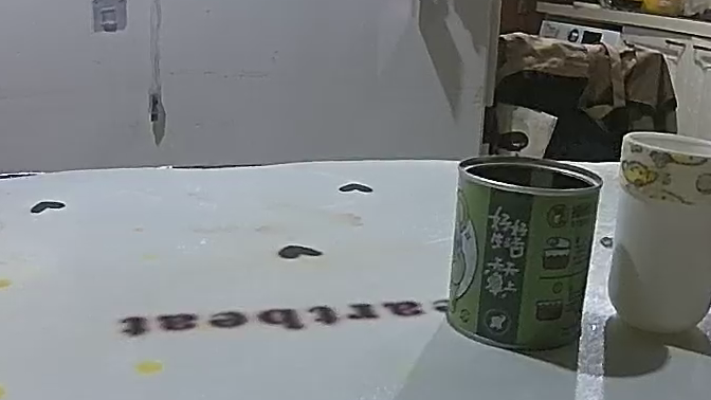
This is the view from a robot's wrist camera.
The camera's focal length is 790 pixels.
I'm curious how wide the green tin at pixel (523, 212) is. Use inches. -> My estimate is 2.7 inches.
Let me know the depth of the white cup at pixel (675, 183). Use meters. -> It's about 0.372 meters away.
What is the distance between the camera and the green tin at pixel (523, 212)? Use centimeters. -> Somewhere near 36.2 centimeters.
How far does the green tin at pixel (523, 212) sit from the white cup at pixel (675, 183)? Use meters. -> 0.082 meters or so.
